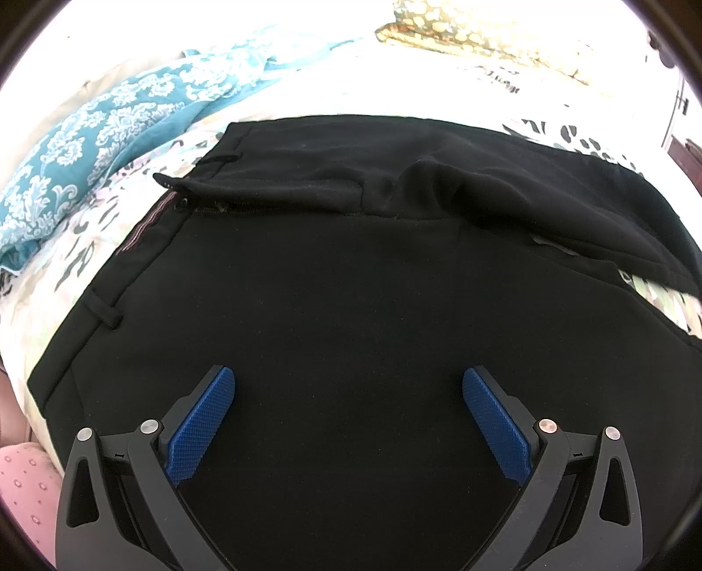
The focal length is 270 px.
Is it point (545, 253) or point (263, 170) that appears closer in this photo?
point (545, 253)

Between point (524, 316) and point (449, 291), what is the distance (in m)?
0.039

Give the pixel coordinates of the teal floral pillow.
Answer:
(83,149)

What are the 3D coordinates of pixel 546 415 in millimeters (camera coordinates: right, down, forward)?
(85, 53, 83)

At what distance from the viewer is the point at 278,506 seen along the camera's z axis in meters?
0.073

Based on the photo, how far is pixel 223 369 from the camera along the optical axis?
0.094 meters

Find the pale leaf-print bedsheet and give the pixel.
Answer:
[74,263]

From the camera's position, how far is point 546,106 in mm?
328

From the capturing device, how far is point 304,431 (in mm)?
88

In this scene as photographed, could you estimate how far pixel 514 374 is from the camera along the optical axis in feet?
0.306

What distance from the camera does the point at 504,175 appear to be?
0.129 metres

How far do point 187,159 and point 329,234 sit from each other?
26.3 cm

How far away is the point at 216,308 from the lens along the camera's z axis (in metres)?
0.115

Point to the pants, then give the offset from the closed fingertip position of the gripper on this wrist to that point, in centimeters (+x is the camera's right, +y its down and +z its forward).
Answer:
(351, 285), offset (0.2, -3.7, -1.6)

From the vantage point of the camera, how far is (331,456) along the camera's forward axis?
0.084 meters

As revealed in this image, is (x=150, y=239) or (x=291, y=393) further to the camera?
(x=150, y=239)

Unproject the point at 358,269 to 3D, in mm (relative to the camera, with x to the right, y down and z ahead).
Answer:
(5, -10, 119)

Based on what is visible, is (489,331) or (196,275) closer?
(489,331)

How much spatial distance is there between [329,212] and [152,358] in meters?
0.116

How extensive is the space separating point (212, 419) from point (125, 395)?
61 mm
